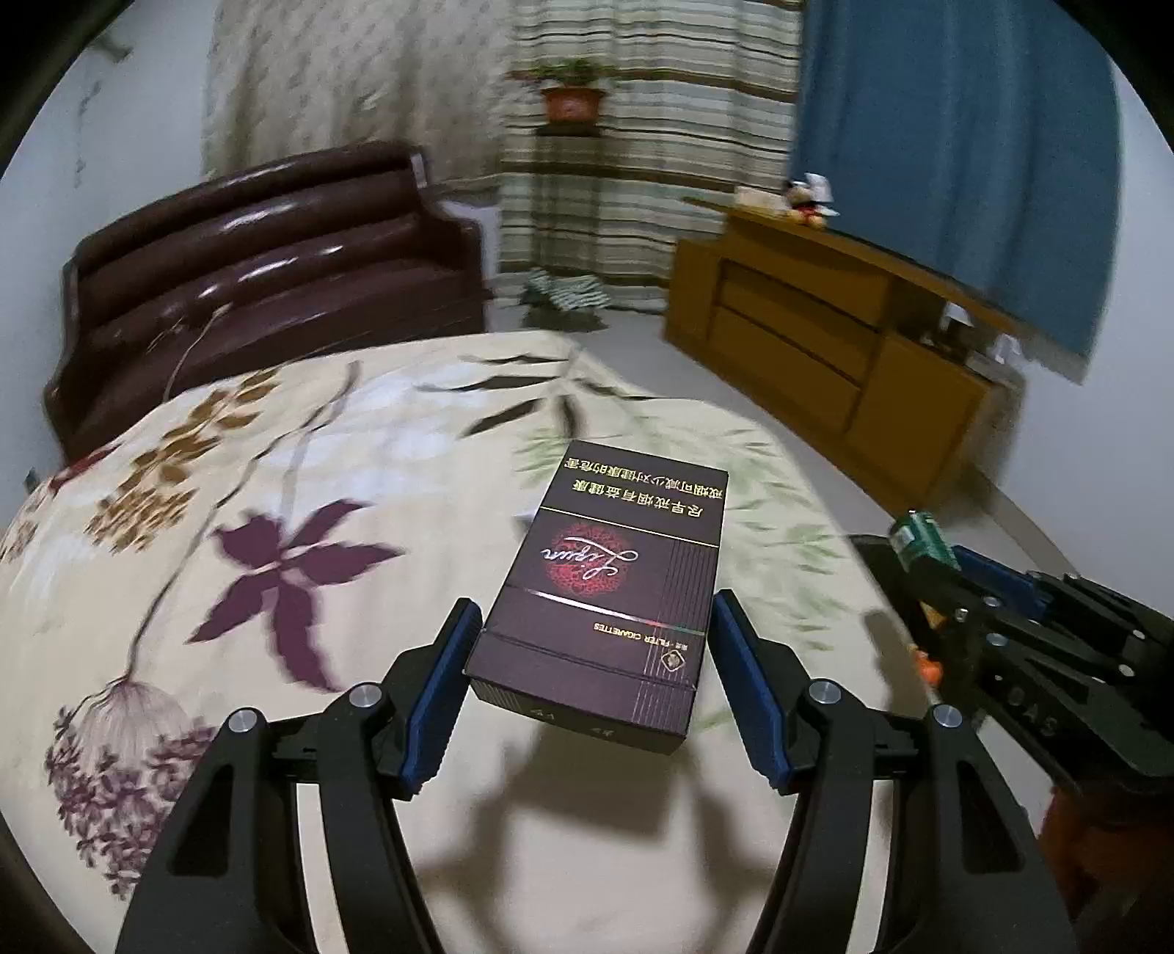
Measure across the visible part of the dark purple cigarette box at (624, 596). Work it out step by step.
True size: about 5.3 cm
Edge pixels: (509, 571), (710, 615)
Apparent size = sqrt((710 - 509)^2 + (615 - 571)^2) = 206 px
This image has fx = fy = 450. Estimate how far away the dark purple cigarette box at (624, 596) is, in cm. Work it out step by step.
Depth = focal length * true size / apparent size = 450 * 5.3 / 206 = 11.6 cm
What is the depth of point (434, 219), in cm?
162.0
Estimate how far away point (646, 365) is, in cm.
173.8
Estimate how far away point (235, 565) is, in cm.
19.1
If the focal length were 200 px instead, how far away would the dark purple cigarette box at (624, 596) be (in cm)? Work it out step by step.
Depth = focal length * true size / apparent size = 200 * 5.3 / 206 = 5.1 cm
